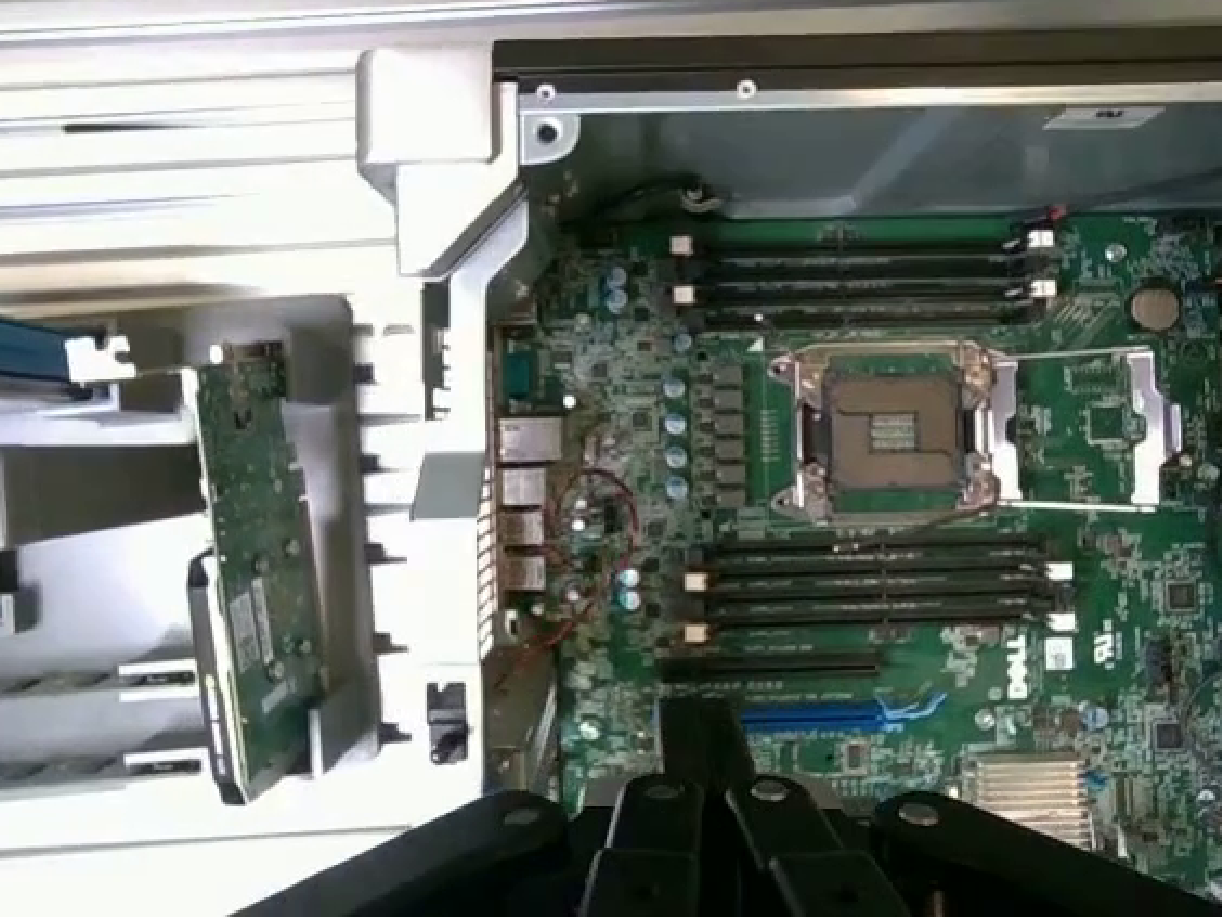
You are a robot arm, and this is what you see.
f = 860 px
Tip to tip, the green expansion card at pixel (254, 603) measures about 16.1 cm.
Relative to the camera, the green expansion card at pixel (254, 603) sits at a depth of 30.7 cm.
